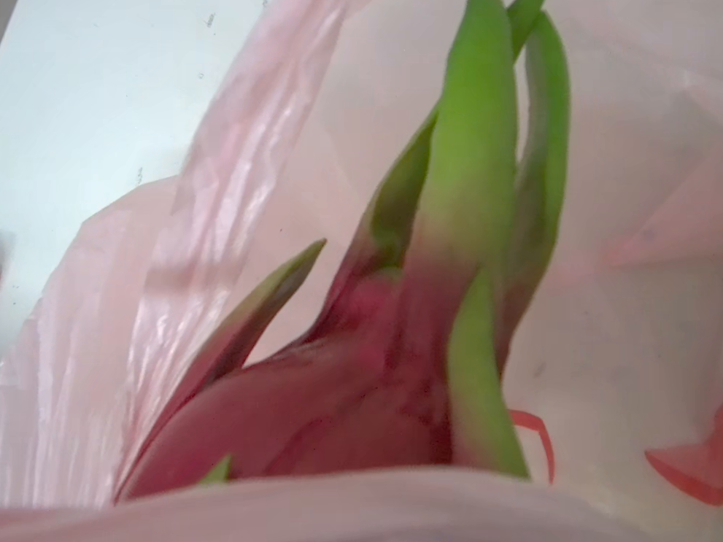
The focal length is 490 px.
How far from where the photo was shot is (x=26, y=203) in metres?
0.323

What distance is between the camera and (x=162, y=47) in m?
0.319

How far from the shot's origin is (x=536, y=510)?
90 millimetres

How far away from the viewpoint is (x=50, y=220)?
0.314 m

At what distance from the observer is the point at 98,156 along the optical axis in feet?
1.030

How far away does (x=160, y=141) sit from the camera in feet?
0.990
